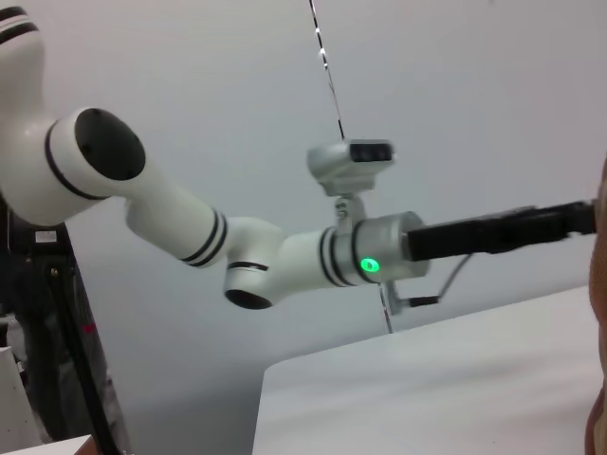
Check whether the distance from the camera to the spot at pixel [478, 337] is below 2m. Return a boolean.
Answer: True
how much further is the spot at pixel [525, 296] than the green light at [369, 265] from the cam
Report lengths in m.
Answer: 0.298m.
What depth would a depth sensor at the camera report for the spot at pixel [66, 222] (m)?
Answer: 0.834m.
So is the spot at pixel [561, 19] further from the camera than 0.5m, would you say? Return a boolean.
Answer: True
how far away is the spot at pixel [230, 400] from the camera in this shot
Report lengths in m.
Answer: 0.872m.
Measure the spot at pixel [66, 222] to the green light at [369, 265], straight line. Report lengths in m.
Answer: 0.496m.
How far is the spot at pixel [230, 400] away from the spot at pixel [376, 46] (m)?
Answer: 0.560m.
